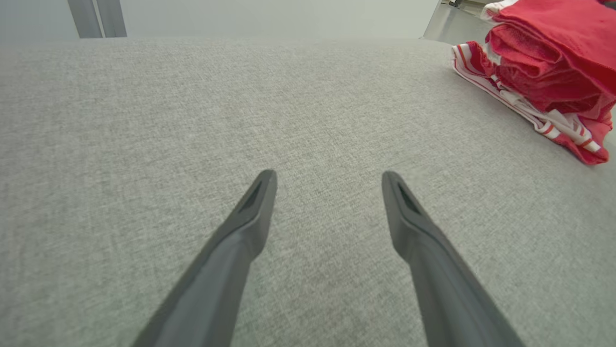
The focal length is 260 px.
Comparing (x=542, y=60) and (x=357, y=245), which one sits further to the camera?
(x=542, y=60)

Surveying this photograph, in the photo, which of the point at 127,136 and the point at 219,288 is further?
the point at 127,136

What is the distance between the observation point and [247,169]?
0.134 m

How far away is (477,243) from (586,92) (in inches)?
8.36

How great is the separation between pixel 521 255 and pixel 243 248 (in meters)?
0.147

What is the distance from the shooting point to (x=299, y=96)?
195 mm

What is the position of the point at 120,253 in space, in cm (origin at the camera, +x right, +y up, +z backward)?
(-6.7, -2.9, -9.6)

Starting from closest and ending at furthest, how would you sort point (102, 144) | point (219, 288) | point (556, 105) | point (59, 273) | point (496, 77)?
point (219, 288), point (59, 273), point (102, 144), point (556, 105), point (496, 77)

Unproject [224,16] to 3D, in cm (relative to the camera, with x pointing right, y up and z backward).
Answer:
(-18.2, 34.0, -55.9)

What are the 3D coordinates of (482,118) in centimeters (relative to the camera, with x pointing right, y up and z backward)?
(16.6, 5.3, -23.7)

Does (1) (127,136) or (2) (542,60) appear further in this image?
(2) (542,60)

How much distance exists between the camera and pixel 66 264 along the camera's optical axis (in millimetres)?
90

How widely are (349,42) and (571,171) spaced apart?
0.922 ft

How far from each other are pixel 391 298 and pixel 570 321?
0.311 feet

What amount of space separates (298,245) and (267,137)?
0.070 m

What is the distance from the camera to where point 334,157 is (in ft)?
0.502

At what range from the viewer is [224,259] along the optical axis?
0.227ft

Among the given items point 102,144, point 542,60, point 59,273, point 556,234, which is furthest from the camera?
point 542,60

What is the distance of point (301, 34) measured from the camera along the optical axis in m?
0.685

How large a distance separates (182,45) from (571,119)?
0.392 meters

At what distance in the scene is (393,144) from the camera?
175mm

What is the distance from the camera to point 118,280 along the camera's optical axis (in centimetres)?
9.0

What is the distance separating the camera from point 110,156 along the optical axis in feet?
0.409
